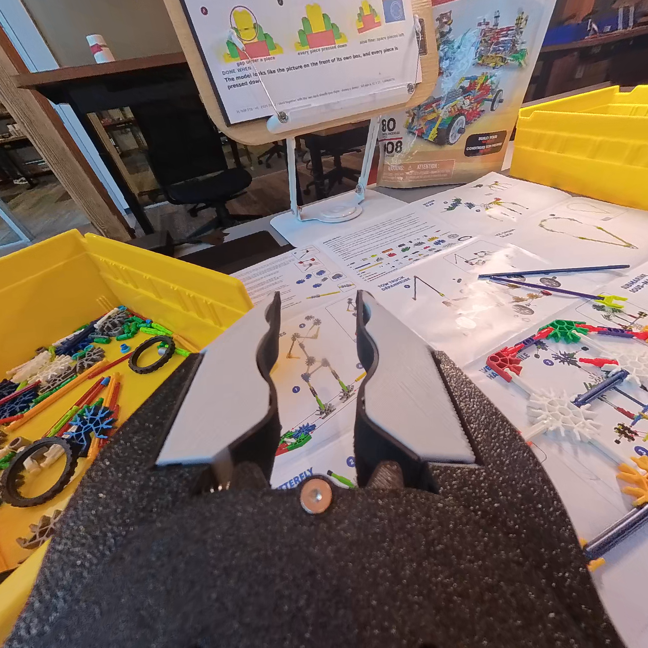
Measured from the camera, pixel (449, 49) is 42.5 centimeters away.
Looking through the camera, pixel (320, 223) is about 47.6 centimeters away.
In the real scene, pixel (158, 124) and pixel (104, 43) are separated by 53.1 centimeters, point to point.
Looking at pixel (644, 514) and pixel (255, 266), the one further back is pixel (255, 266).
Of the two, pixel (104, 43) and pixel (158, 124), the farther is pixel (158, 124).
